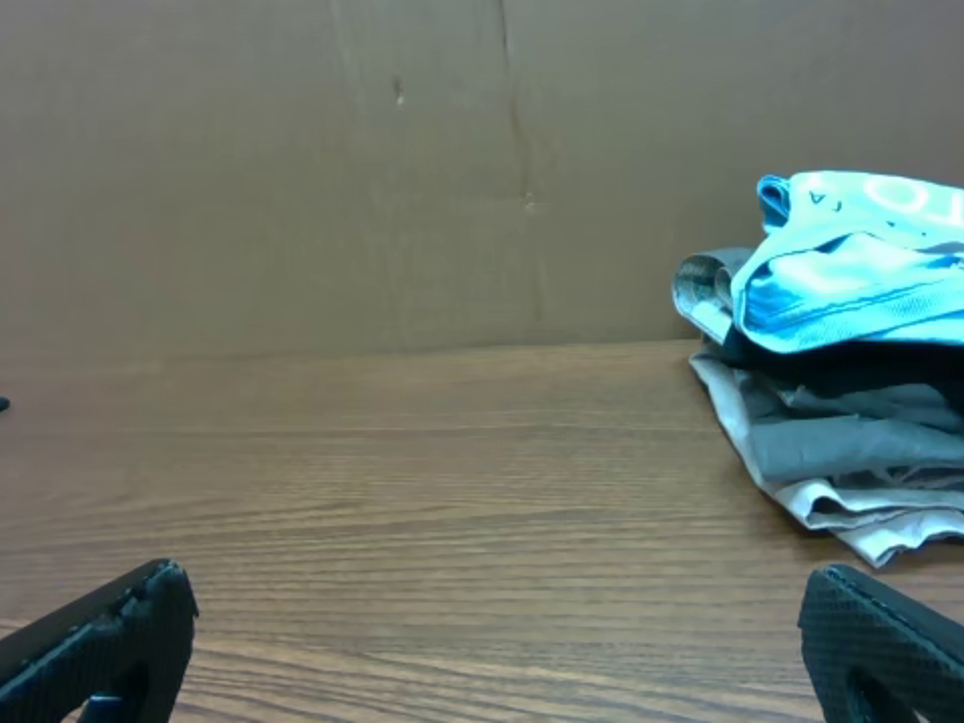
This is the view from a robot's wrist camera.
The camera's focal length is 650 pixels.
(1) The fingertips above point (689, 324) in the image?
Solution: no
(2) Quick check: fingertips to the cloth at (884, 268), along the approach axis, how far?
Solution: ~0.242 m
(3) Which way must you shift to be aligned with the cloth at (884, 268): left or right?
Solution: right
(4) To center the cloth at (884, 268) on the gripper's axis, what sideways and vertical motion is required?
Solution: right 0.192 m; down 0.022 m
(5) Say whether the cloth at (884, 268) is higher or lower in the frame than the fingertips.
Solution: higher
